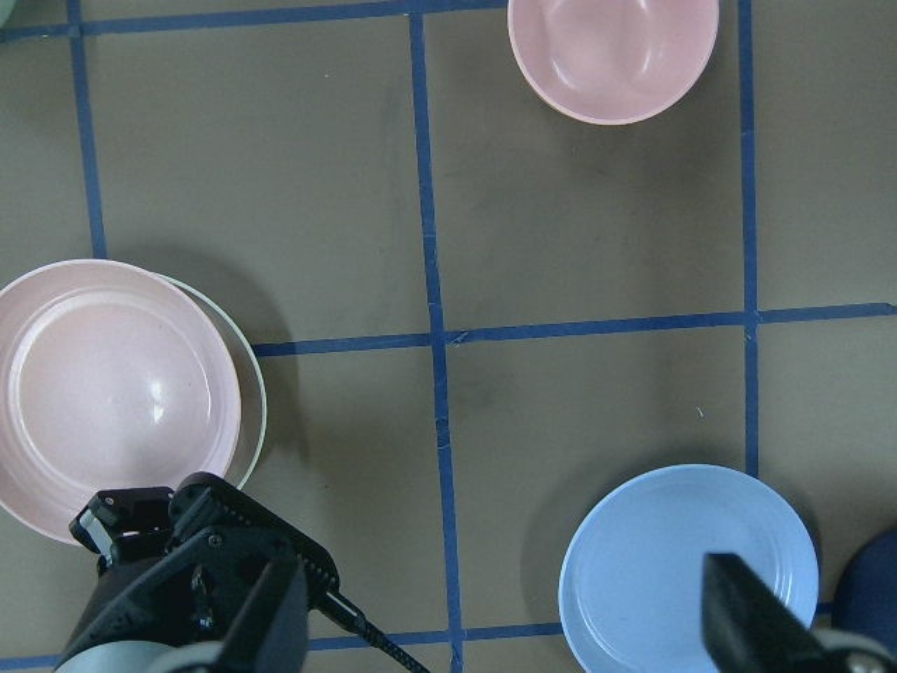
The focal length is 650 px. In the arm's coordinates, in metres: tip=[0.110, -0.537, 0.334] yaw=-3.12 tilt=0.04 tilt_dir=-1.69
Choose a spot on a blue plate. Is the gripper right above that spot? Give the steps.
Blue plate: pixel (631, 574)
Spot straight below the gripper: (466, 388)
Error right in the image ≈ 0.128 m
Error up in the image ≈ -0.151 m
Image right, in the arm's axes = (cos(yaw), sin(yaw)) = (cos(-3.12), sin(-3.12)) = (-1.000, -0.022)
Image up, in the arm's axes = (-sin(yaw), cos(yaw)) = (0.022, -1.000)
Move = error right × image right + error up × image up = 0.128 × (-1.000, -0.022) + (-0.151) × (0.022, -1.000) = (-0.131, 0.148) m
Target = tip + move = (0.110, -0.537) + (-0.131, 0.148) = (-0.021, -0.389) m
Distance to move = √((-0.131)² + 0.148²) = 0.198 m
Lined up (within 0.02 m)? 0.198 ≥ 0.02, so no
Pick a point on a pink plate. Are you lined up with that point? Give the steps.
Pink plate: pixel (608, 62)
Spot straight below the gripper: (466, 388)
Error right in the image ≈ 0.106 m
Error up in the image ≈ 0.238 m
Image right, in the arm's axes = (cos(yaw), sin(yaw)) = (cos(-3.12), sin(-3.12)) = (-1.000, -0.022)
Image up, in the arm's axes = (-sin(yaw), cos(yaw)) = (0.022, -1.000)
Move = error right × image right + error up × image up = 0.106 × (-1.000, -0.022) + 0.238 × (0.022, -1.000) = (-0.101, -0.240) m
Target = tip + move = (0.110, -0.537) + (-0.101, -0.240) = (0.009, -0.777) m
Distance to move = √((-0.101)² + (-0.240)²) = 0.260 m
Lined up (within 0.02 m)? 0.260 ≥ 0.02, so no
